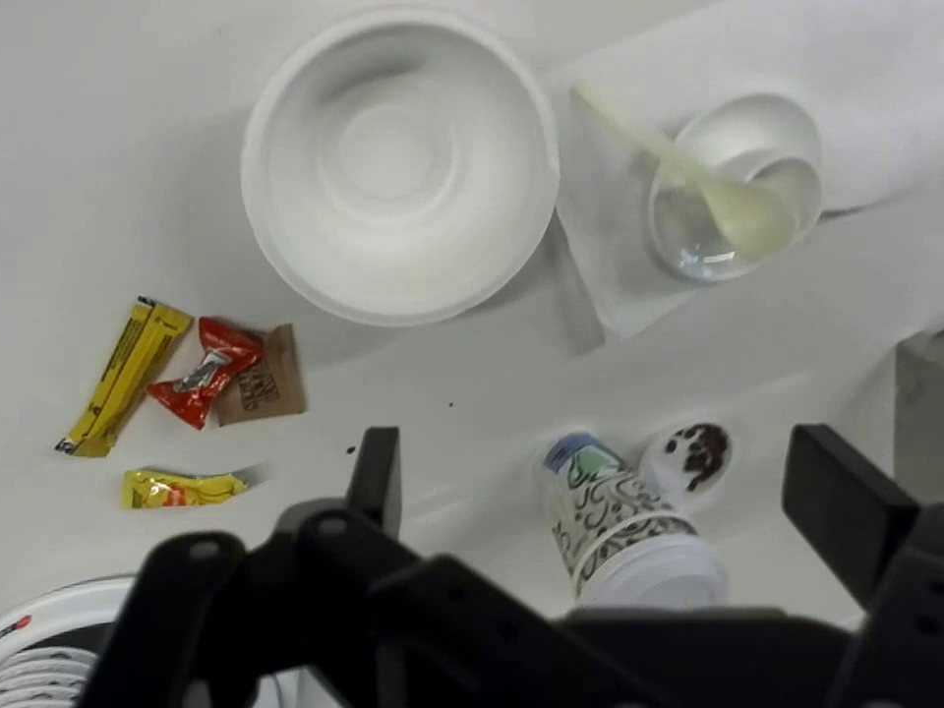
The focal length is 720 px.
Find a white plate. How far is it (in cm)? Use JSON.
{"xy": [398, 167], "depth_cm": 39.6}
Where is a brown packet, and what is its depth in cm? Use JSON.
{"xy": [266, 379], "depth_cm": 43.3}
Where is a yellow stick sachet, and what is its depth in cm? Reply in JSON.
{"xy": [127, 379], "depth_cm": 40.4}
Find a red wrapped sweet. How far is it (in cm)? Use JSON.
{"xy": [209, 373], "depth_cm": 41.5}
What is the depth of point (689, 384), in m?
0.54
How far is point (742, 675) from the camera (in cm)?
8.5
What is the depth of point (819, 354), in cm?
56.7
